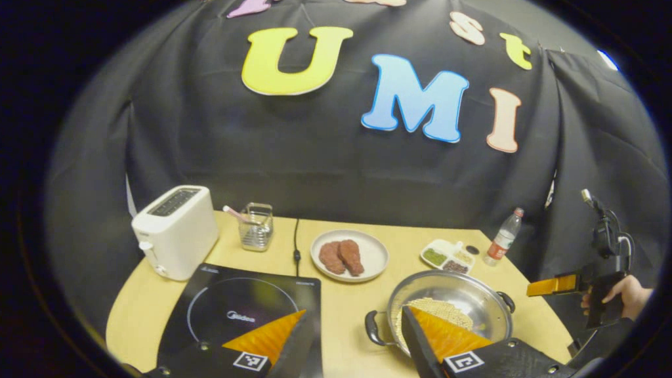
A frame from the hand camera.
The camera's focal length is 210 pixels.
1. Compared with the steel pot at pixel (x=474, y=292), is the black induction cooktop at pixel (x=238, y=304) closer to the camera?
Yes
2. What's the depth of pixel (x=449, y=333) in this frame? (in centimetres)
8 cm
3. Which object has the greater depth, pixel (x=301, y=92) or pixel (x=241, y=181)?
Pixel (x=241, y=181)
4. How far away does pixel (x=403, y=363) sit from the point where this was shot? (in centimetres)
23 cm
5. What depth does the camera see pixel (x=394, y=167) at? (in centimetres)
71 cm
